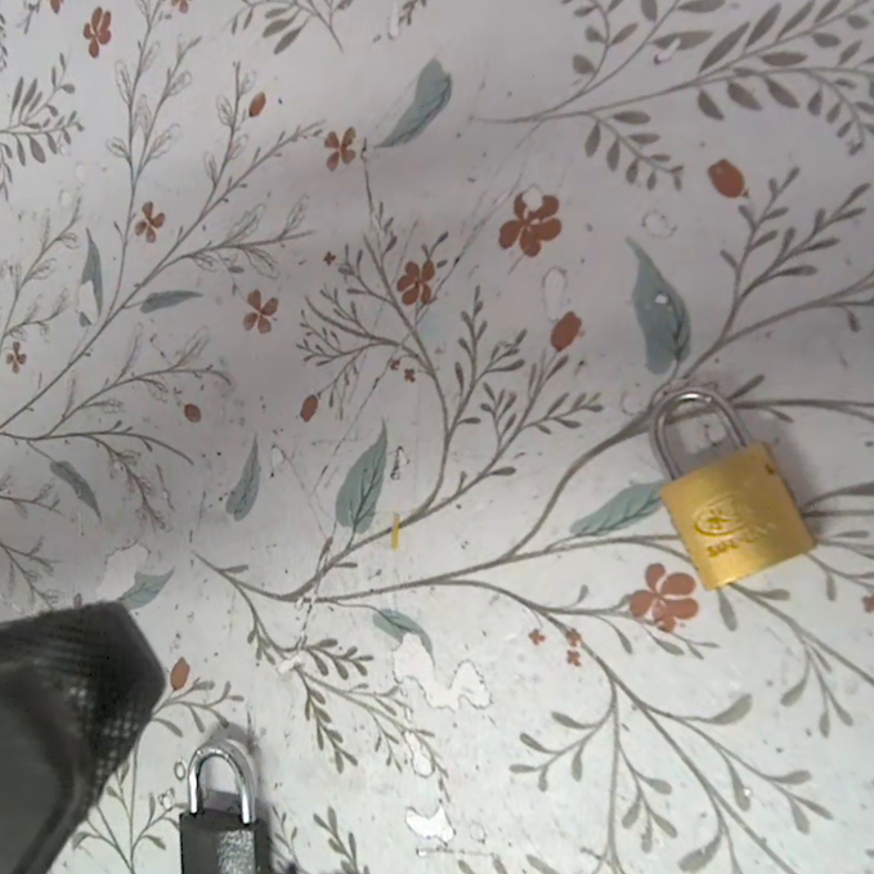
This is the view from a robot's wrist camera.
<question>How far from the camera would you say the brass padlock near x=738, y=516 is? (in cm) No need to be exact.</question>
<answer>The z-distance from the camera to the brass padlock near x=738, y=516 is 19 cm.</answer>
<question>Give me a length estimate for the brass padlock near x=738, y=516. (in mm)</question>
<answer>The length of the brass padlock near x=738, y=516 is about 44 mm.</answer>
